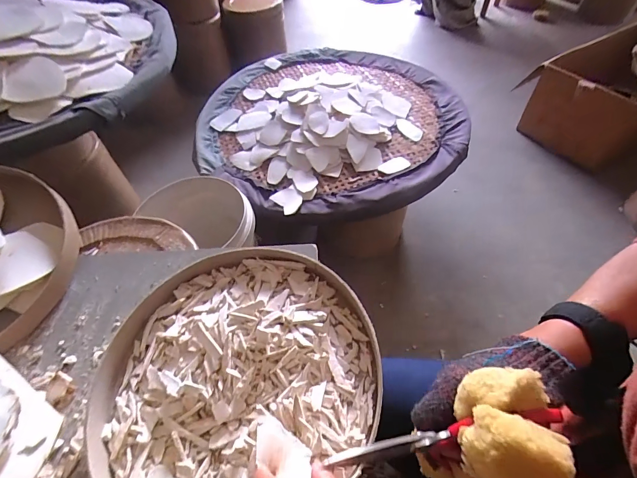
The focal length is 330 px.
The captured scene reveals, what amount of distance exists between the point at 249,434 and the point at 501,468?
0.769 ft

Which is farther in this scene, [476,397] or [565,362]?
[565,362]

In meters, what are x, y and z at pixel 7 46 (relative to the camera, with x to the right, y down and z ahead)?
(-0.701, -0.434, 0.751)

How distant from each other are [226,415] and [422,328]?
0.722 meters

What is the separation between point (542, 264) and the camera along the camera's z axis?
41.39 inches

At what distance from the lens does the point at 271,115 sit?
1.038 m

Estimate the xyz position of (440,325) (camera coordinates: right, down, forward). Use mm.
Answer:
(351, 247, 954)

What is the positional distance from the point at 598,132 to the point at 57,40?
1661 mm

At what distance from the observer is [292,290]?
428 mm

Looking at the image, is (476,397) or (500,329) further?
(500,329)

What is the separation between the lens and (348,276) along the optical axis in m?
1.036

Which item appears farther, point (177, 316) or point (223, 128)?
point (223, 128)

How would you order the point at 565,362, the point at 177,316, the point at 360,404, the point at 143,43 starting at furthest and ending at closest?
the point at 143,43, the point at 177,316, the point at 360,404, the point at 565,362

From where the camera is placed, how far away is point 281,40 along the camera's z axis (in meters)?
1.620

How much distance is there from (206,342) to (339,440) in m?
0.175

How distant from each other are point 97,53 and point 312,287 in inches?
33.10

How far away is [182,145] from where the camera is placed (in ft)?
4.467

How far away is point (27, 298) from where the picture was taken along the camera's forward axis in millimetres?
445

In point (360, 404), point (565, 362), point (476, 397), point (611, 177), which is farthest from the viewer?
point (611, 177)

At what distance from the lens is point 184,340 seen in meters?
0.381

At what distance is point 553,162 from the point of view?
1.217m

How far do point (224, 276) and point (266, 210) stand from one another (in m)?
0.451

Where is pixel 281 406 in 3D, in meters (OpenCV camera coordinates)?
(-0.039, 0.175, 0.347)
